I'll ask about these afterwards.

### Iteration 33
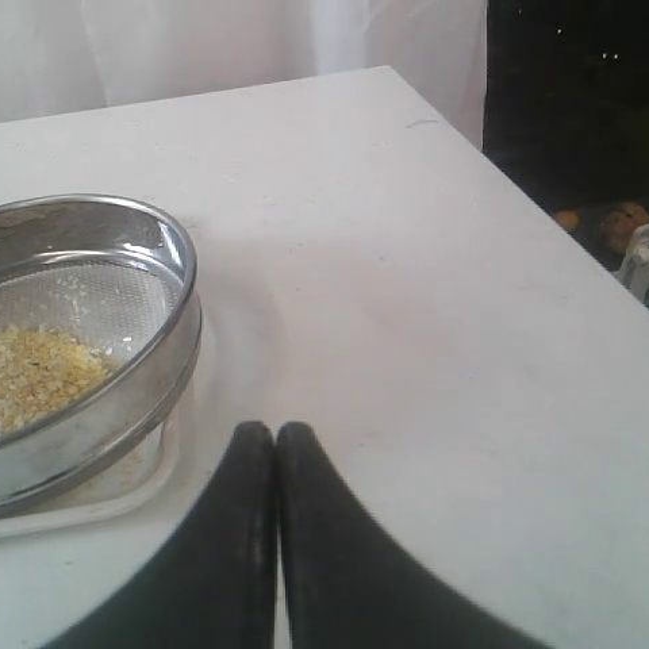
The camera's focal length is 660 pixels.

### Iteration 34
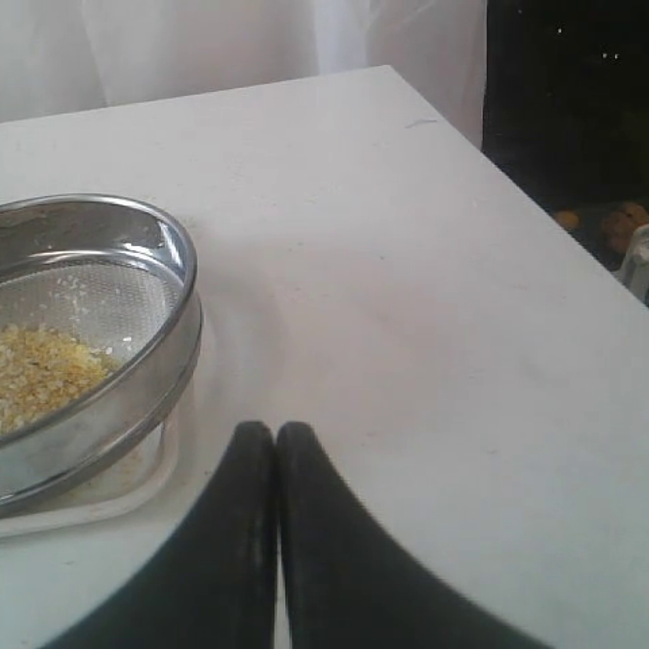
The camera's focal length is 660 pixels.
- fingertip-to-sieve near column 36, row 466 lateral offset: left by 9.5 centimetres
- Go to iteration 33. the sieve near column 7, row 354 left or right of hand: left
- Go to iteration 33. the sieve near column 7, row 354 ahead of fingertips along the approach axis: 23.3 centimetres
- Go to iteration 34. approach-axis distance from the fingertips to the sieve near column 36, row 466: 13.8 centimetres
